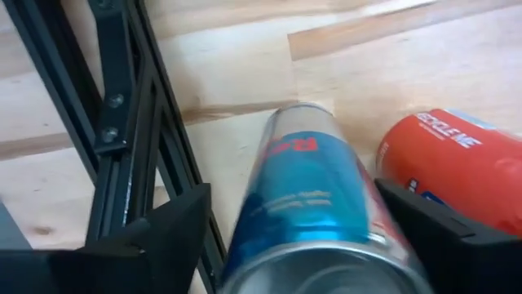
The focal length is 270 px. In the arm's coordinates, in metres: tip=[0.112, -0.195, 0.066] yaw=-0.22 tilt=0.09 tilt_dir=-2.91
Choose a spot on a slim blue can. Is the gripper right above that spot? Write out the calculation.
Slim blue can: pixel (314, 203)
Going straight down, the gripper lands at: (286, 131)
Error right in the image ≈ 0.007 m
Error up in the image ≈ 0.021 m (measured in the arm's xy plane; from this camera angle, the point appears below the landing spot)
Image right, in the arm's axes = (cos(yaw), sin(yaw)) = (cos(-0.22), sin(-0.22)) = (0.976, -0.218)
Image up, in the arm's axes = (-sin(yaw), cos(yaw)) = (0.218, 0.976)
Move = error right · image right + error up · image up = 0.007 · (0.976, -0.218) + 0.021 · (0.218, 0.976) = (0.011, 0.019) m
Target = tip + move = (0.112, -0.195) + (0.011, 0.019) = (0.123, -0.176) m
Distance to move = √(0.011² + 0.019²) = 0.022 m
Lined up (within 0.02 m)? 0.022 ≥ 0.02, so no
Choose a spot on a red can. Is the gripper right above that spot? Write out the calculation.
Red can: pixel (457, 163)
Going straight down, the gripper lands at: (286, 131)
Error right in the image ≈ 0.068 m
Error up in the image ≈ 0.014 m (measured in the arm's xy plane; from this camera angle, the point appears below the landing spot)
Image right, in the arm's axes = (cos(yaw), sin(yaw)) = (cos(-0.22), sin(-0.22)) = (0.976, -0.218)
Image up, in the arm's axes = (-sin(yaw), cos(yaw)) = (0.218, 0.976)
Move = error right · image right + error up · image up = 0.068 · (0.976, -0.218) + 0.014 · (0.218, 0.976) = (0.069, -0.001) m
Target = tip + move = (0.112, -0.195) + (0.069, -0.001) = (0.181, -0.196) m
Distance to move = √(0.069² + (-0.001)²) = 0.069 m
Lined up (within 0.02 m)? 0.069 ≥ 0.02, so no
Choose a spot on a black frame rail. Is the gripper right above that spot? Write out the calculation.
Black frame rail: pixel (122, 122)
Going straight down, the gripper lands at: (286, 131)
Error right in the image ≈ -0.085 m
Error up in the image ≈ 0.021 m
Image right, in the arm's axes = (cos(yaw), sin(yaw)) = (cos(-0.22), sin(-0.22)) = (0.976, -0.218)
Image up, in the arm's axes = (-sin(yaw), cos(yaw)) = (0.218, 0.976)
Move = error right · image right + error up · image up = -0.085 · (0.976, -0.218) + 0.021 · (0.218, 0.976) = (-0.078, 0.039) m
Target = tip + move = (0.112, -0.195) + (-0.078, 0.039) = (0.034, -0.156) m
Distance to move = √((-0.078)² + 0.039²) = 0.087 m
Lined up (within 0.02 m)? 0.087 ≥ 0.02, so no
